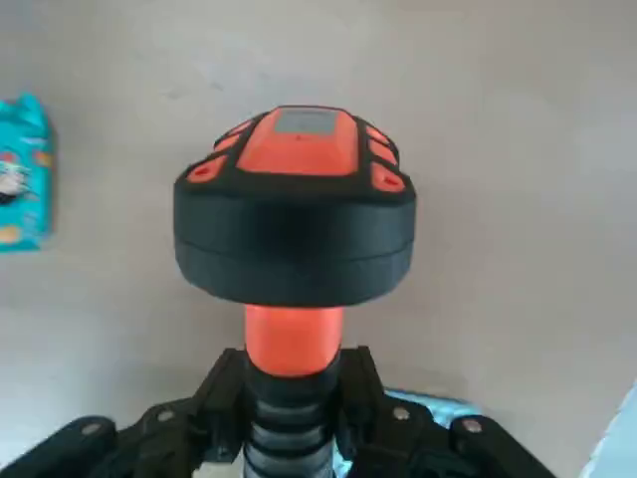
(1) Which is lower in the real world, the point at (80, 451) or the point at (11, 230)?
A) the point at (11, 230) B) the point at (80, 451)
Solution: A
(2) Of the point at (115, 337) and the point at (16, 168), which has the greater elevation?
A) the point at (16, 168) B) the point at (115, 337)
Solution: A
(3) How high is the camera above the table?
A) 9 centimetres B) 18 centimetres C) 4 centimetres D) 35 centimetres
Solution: D
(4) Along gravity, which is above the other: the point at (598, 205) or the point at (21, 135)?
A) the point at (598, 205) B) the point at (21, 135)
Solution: B
